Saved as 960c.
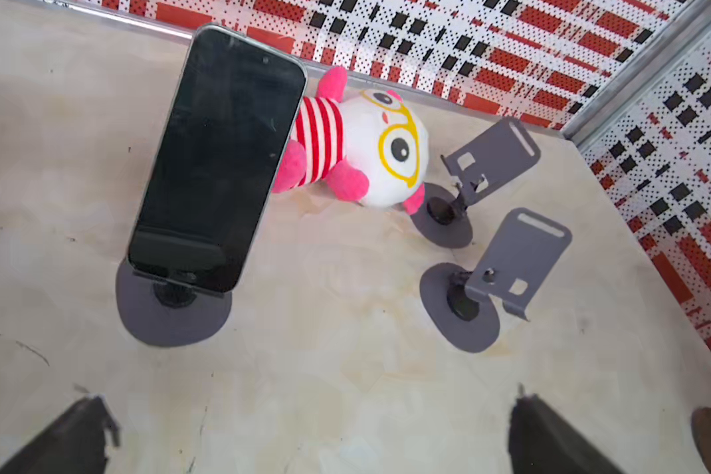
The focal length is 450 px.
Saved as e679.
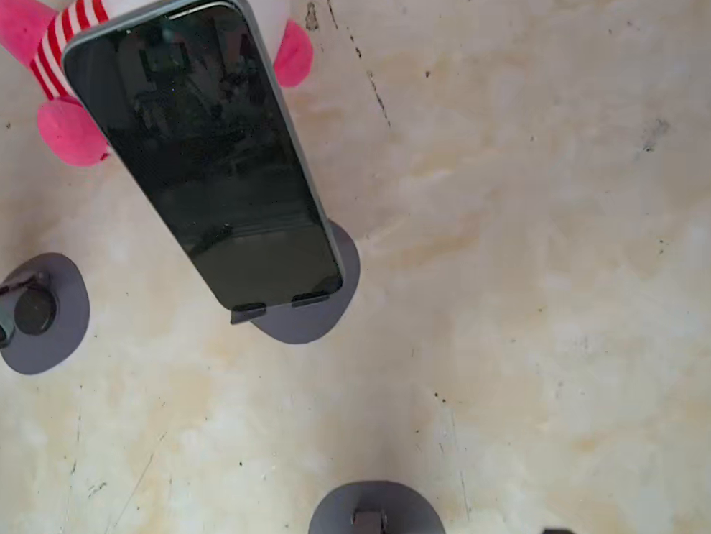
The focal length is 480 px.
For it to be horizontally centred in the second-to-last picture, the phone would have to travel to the right.
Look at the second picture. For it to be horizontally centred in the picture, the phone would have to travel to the right.
